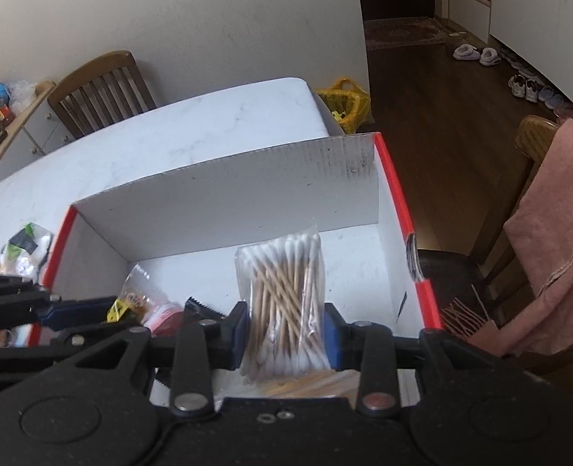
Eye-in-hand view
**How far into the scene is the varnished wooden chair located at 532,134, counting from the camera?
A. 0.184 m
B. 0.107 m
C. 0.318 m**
C

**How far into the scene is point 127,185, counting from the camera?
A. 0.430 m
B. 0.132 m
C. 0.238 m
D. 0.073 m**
C

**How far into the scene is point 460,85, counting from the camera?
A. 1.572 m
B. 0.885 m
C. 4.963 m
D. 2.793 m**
A

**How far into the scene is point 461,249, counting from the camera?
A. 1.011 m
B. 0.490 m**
A

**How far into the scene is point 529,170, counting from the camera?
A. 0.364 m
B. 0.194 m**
A

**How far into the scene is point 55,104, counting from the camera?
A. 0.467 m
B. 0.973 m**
B

